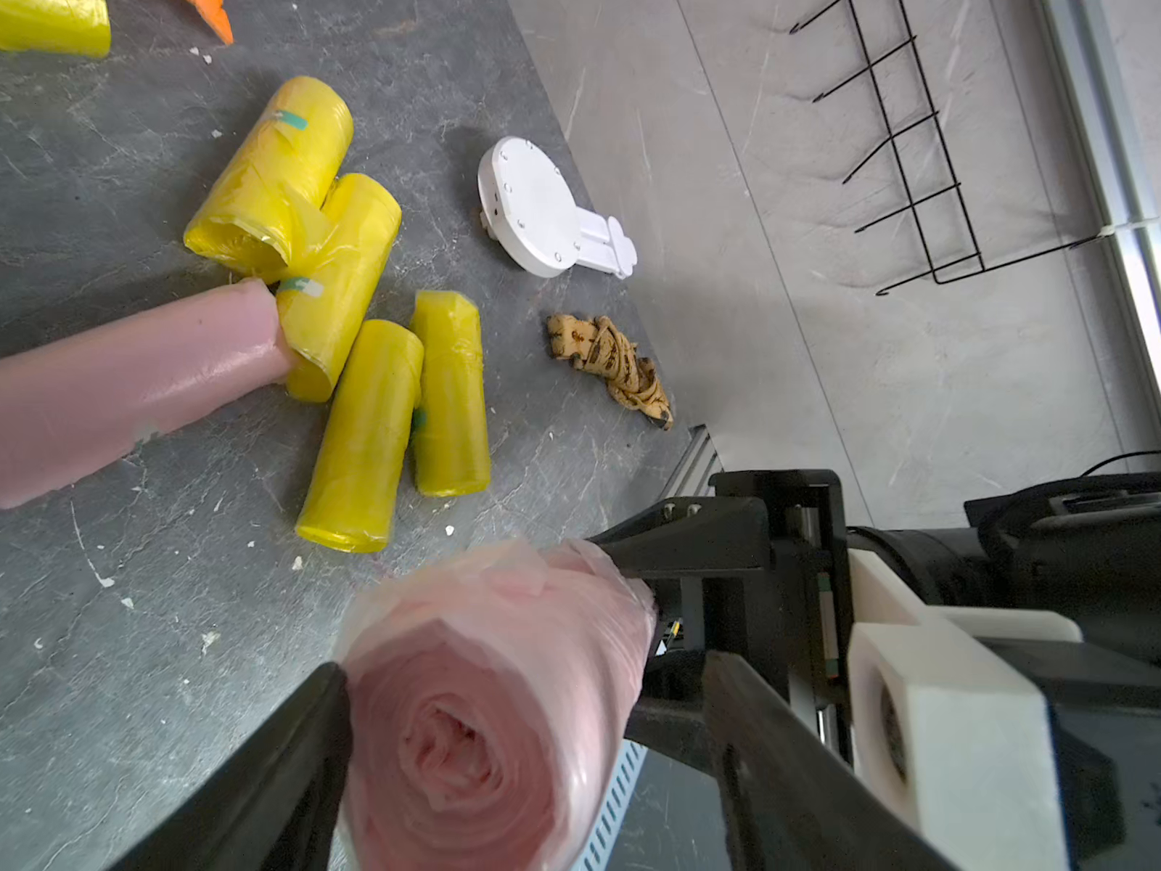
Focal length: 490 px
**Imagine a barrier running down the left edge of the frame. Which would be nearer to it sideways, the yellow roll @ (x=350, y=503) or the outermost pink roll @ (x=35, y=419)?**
The outermost pink roll

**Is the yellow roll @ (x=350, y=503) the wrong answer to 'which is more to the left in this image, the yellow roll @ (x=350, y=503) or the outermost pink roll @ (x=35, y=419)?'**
Yes

